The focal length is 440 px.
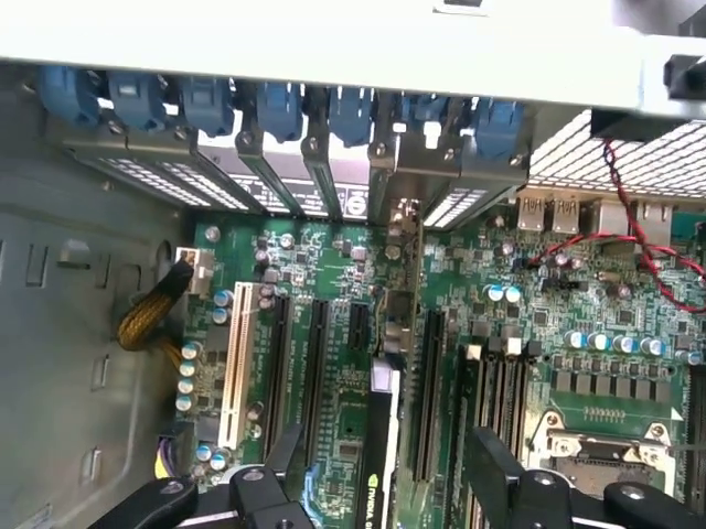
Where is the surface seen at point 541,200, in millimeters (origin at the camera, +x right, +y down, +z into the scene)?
(97, -36, 222)

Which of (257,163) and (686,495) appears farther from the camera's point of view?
(686,495)

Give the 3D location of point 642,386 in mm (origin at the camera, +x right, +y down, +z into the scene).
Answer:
(151, 61, 224)

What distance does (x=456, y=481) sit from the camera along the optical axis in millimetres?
227

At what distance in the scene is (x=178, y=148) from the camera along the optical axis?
133mm

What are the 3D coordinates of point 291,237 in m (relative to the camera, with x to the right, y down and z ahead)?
(-0.033, -0.018, 0.240)

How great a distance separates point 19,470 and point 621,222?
26.4 centimetres

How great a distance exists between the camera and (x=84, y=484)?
0.175 m

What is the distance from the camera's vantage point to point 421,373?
0.233 m

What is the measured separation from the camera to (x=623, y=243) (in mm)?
215

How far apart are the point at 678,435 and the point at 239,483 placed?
24.5 centimetres

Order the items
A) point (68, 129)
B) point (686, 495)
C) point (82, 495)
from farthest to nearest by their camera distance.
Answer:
point (686, 495)
point (82, 495)
point (68, 129)

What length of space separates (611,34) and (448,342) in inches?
6.74

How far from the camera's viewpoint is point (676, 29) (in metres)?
0.256

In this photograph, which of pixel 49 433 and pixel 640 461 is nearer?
pixel 49 433

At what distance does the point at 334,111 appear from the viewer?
0.119m

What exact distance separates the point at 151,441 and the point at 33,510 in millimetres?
79

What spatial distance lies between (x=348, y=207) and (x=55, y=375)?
0.149 metres

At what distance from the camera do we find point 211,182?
17.4 centimetres

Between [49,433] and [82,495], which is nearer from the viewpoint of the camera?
[49,433]

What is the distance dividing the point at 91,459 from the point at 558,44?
216mm

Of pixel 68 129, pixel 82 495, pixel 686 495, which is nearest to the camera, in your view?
pixel 68 129

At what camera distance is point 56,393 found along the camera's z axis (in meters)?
0.154
